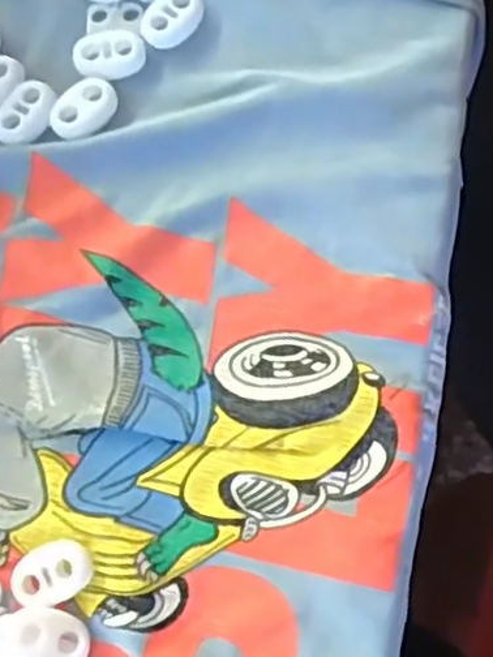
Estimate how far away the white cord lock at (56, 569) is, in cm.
21.2
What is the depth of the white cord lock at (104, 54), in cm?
25.3
